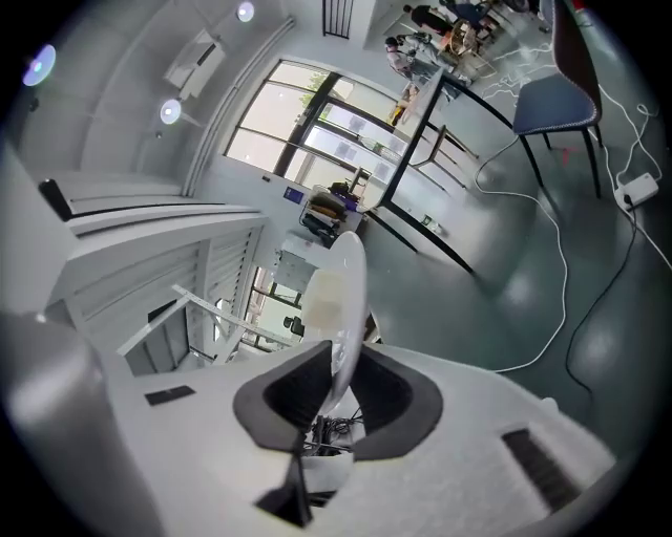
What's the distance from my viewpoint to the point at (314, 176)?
About 381.7 cm.
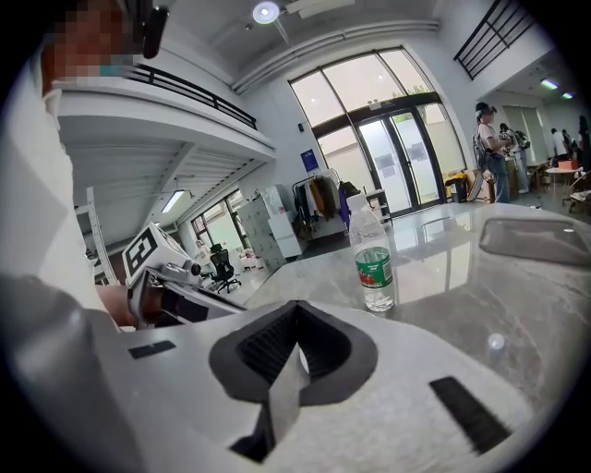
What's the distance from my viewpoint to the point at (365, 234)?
About 21.4 cm.
